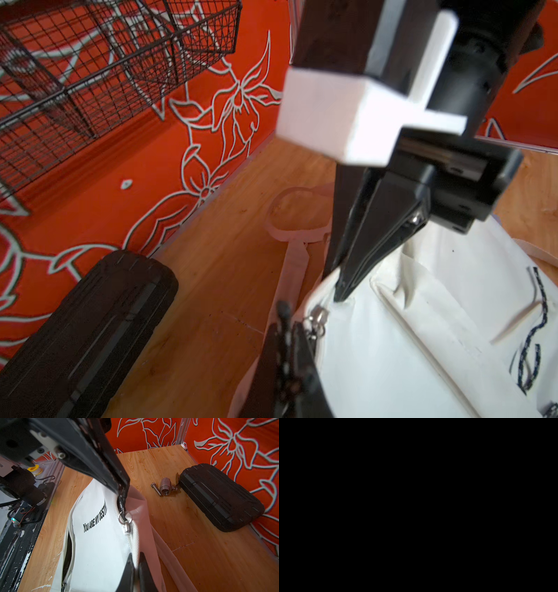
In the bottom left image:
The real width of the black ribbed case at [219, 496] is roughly 15.0cm.
